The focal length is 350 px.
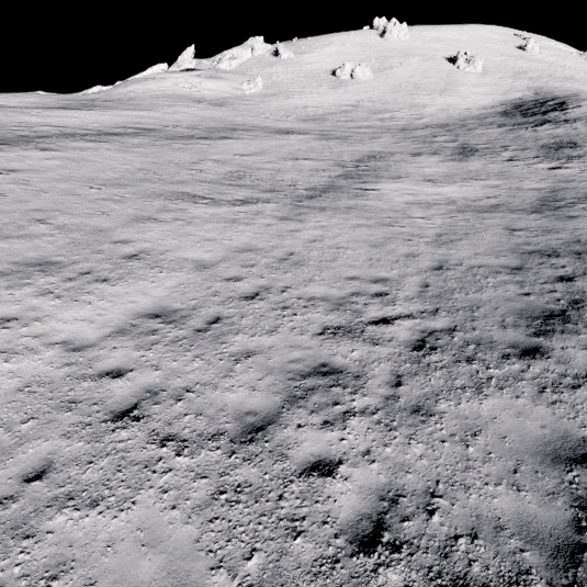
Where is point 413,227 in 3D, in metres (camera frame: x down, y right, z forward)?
(-2.54, 4.58, 13.69)

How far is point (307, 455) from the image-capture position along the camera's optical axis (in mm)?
5224

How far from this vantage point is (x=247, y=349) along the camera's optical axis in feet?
23.7

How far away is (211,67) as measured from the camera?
3094 inches

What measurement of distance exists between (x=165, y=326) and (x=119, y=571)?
4640 mm

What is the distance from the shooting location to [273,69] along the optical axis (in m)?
74.8

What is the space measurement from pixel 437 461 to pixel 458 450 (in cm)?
42

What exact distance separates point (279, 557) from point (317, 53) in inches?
3764

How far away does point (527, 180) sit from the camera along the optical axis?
19.9 meters

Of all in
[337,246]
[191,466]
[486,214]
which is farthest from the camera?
[486,214]

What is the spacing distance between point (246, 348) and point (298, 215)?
842 cm

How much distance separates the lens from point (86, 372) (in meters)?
6.45

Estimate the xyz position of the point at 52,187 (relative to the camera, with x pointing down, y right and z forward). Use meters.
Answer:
(-4.42, -10.04, 14.27)

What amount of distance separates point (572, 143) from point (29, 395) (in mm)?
37865

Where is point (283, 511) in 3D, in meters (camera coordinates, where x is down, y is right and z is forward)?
(2.82, -0.14, 4.53)

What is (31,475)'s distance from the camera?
4735mm

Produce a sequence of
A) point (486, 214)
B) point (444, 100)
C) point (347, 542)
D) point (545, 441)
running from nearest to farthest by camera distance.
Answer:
point (347, 542)
point (545, 441)
point (486, 214)
point (444, 100)

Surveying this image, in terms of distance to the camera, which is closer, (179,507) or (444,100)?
(179,507)

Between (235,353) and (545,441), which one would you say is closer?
(545,441)

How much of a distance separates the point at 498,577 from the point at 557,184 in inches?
822

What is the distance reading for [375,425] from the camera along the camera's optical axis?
5761 mm

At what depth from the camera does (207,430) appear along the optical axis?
5507mm

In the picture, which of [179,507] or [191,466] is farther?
[191,466]
